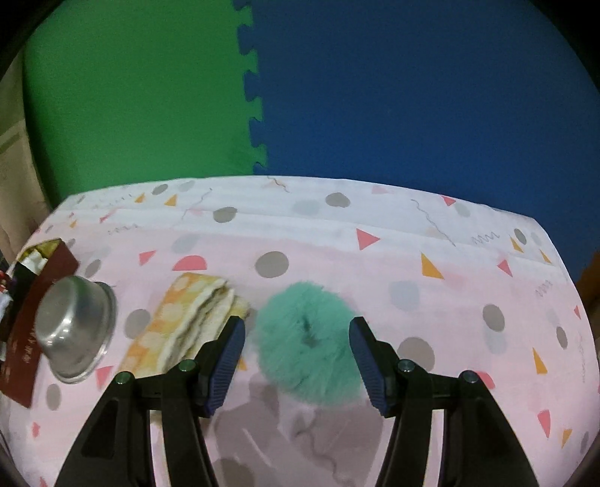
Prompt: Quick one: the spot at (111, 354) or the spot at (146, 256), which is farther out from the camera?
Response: spot at (146, 256)

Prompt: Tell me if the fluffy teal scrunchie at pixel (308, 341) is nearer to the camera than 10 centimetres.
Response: nope

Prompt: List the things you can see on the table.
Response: Metal bowl, folded checked cloth, fluffy round item, box with items

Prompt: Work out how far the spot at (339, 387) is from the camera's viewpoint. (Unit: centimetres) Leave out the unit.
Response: 13.2

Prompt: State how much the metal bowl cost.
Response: Can't tell from the photo

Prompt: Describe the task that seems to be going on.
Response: The gripper seems to be about to pick up the fluffy teal object.

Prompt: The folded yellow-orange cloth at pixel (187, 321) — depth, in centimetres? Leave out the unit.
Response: 13.5

